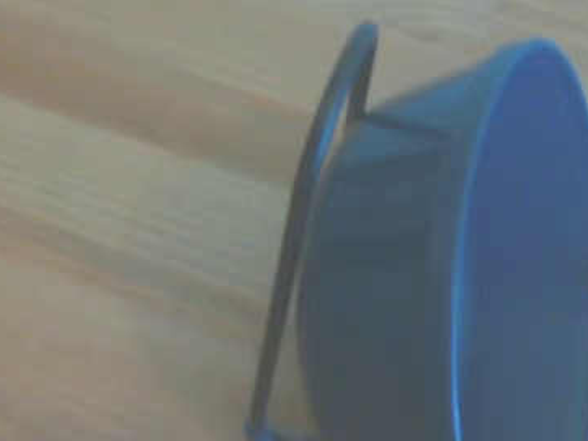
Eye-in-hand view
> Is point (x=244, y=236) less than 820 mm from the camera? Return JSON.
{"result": true}
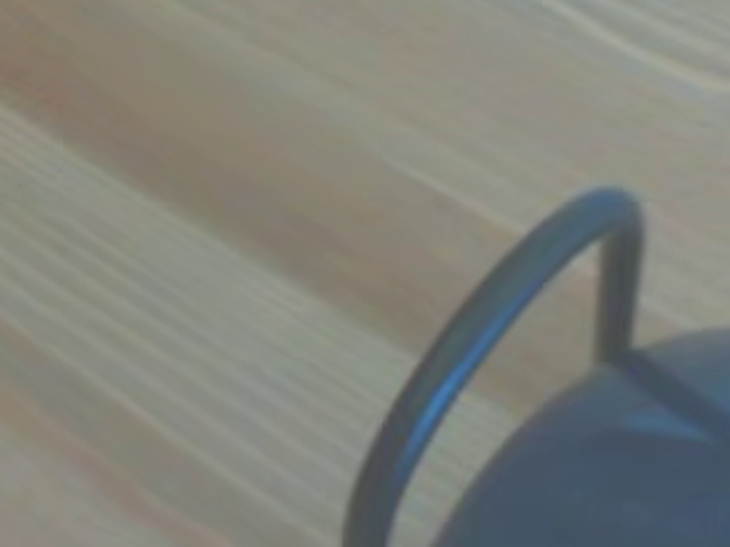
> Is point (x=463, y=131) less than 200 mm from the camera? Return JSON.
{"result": false}
